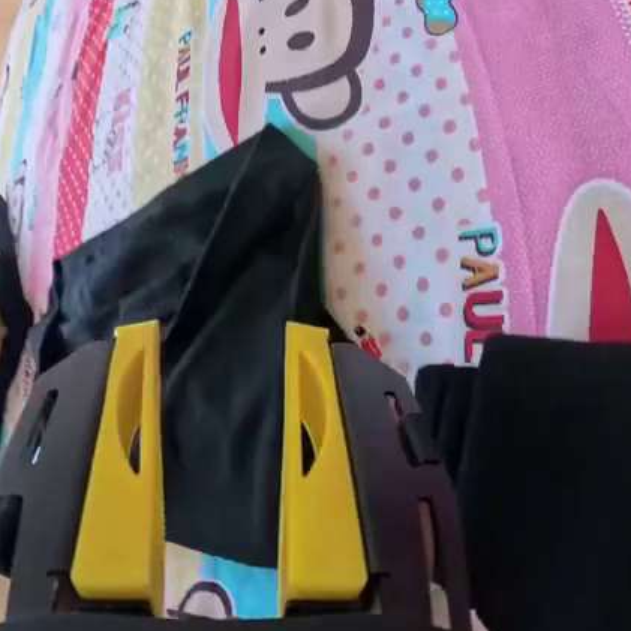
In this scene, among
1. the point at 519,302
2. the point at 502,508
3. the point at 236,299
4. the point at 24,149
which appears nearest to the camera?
the point at 502,508

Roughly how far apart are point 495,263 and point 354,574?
25.4cm

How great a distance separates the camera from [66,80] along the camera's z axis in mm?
709

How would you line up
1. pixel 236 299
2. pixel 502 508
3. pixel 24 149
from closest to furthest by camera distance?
pixel 502 508, pixel 236 299, pixel 24 149

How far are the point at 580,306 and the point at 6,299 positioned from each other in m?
0.94

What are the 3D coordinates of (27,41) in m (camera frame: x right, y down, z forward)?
(-0.852, -0.909, 0.964)

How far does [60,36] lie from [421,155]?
3.338 feet

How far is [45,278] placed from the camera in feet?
2.22

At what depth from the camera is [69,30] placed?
753 millimetres

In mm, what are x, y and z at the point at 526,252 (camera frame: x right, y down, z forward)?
(140, -41, 264)

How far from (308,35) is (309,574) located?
0.44m

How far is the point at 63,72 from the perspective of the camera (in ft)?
2.39

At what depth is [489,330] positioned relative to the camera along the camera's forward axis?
27.4cm

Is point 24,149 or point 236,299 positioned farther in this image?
point 24,149

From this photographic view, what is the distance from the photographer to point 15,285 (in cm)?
76.1

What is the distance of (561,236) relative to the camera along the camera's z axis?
24.9cm

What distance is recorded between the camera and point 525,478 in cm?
17.7

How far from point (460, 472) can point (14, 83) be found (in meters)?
1.50

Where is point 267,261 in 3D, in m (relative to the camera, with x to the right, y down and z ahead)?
(-0.040, -0.047, 0.362)

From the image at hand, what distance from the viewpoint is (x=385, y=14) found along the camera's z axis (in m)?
0.32

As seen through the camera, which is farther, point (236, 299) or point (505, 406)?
point (236, 299)

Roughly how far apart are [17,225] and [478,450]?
3.377 feet

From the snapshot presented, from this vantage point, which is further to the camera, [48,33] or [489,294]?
[48,33]
